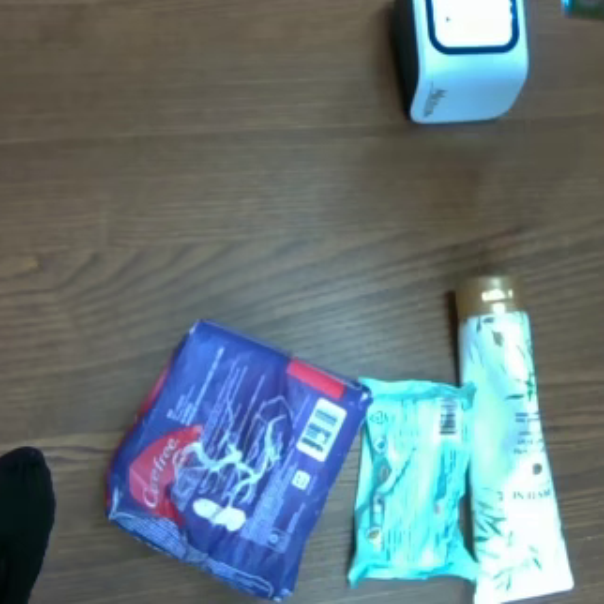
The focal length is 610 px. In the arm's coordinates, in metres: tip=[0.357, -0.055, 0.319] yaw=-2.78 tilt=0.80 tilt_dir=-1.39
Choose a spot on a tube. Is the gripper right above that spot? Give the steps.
Tube: pixel (514, 499)
Spot straight below the gripper: (267, 477)
Gap right in the picture ≈ 0.158 m
Gap up in the picture ≈ -0.012 m
Picture right, in the arm's axes = (cos(yaw), sin(yaw)) = (cos(-2.78), sin(-2.78)) = (-0.935, -0.354)
Picture up, in the arm's axes = (-sin(yaw), cos(yaw)) = (0.354, -0.935)
Move = gap right × picture right + gap up × picture up = 0.158 × (-0.935, -0.354) + (-0.012) × (0.354, -0.935) = (-0.152, -0.045) m
New position = tip + move = (0.357, -0.055) + (-0.152, -0.045) = (0.205, -0.100) m
Length of the move = √((-0.152)² + (-0.045)²) = 0.159 m
Lined up (within 0.02 m)? 0.159 ≥ 0.02, so no
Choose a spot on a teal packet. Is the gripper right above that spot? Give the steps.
Teal packet: pixel (409, 548)
Spot straight below the gripper: (267, 477)
Gap right in the picture ≈ 0.091 m
Gap up in the picture ≈ -0.041 m
Picture right, in the arm's axes = (cos(yaw), sin(yaw)) = (cos(-2.78), sin(-2.78)) = (-0.935, -0.354)
Picture up, in the arm's axes = (-sin(yaw), cos(yaw)) = (0.354, -0.935)
Move = gap right × picture right + gap up × picture up = 0.091 × (-0.935, -0.354) + (-0.041) × (0.354, -0.935) = (-0.100, 0.006) m
New position = tip + move = (0.357, -0.055) + (-0.100, 0.006) = (0.257, -0.049) m
Length of the move = √((-0.100)² + 0.006²) = 0.100 m
Lined up (within 0.02 m)? 0.100 ≥ 0.02, so no
